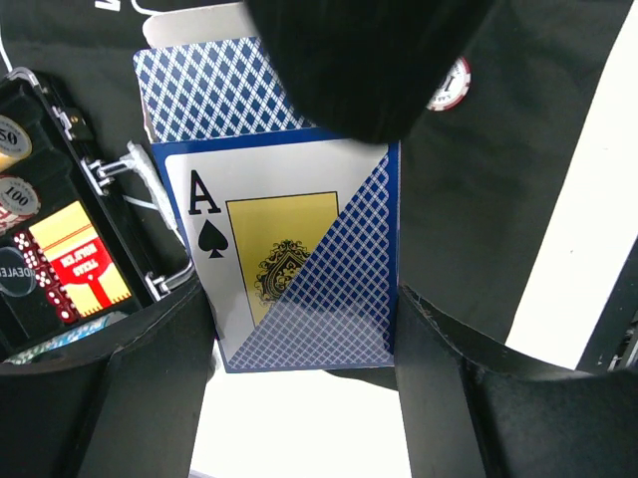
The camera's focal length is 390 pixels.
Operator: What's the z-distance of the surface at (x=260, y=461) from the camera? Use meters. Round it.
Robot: Estimated at 0.39 meters.
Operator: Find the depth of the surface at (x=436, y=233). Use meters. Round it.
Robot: Looks like 0.30 meters.
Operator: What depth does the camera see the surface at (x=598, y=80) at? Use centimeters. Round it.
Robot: About 25 centimeters.
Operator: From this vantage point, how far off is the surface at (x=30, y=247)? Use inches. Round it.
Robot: Depth: 14 inches.
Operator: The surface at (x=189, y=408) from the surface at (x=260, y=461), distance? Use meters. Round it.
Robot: Somewhere around 0.33 meters.
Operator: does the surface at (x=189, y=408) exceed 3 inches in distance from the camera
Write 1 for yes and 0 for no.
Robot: 1
